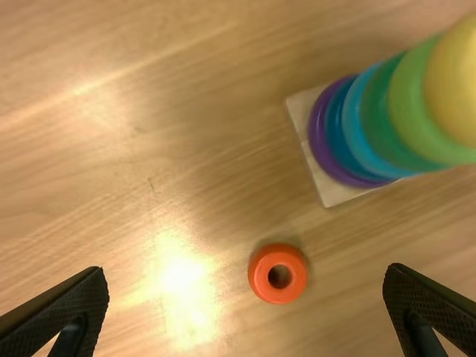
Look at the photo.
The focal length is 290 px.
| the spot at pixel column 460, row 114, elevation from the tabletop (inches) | 5.3 |
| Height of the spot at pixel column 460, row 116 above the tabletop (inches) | 5.3 |
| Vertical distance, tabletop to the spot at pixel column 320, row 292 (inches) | 0.0 |
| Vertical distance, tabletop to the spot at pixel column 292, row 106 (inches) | 0.8 |
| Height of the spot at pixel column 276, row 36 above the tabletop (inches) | 0.0 |
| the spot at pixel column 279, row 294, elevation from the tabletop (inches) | 0.8 |
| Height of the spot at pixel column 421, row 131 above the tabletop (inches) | 4.7 |
